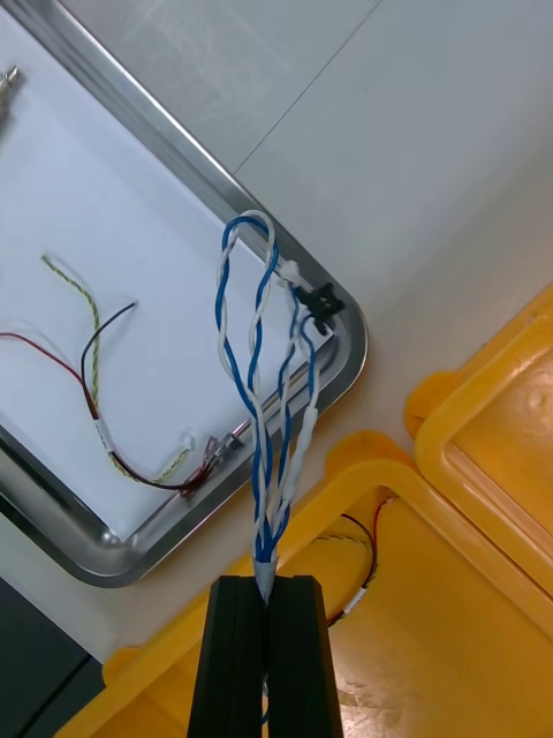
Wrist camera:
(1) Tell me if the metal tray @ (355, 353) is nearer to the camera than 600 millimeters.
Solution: Yep.
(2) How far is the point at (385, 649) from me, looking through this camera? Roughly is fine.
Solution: The point at (385, 649) sits 324 millimeters from the camera.
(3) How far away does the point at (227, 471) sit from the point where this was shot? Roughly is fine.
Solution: The z-distance from the camera to the point at (227, 471) is 282 millimeters.
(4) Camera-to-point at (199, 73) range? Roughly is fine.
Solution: The photo places the point at (199, 73) at a depth of 262 millimeters.
